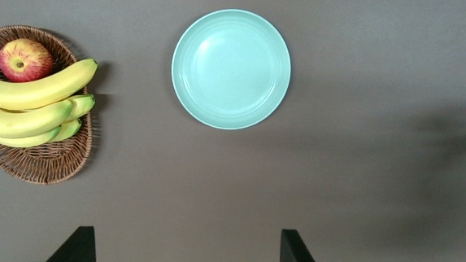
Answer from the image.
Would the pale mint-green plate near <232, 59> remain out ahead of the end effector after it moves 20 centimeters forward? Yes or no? Yes
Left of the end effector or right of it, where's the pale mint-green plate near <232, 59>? Right
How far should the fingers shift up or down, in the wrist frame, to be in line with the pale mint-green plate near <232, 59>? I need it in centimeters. Up: 14.6 centimeters
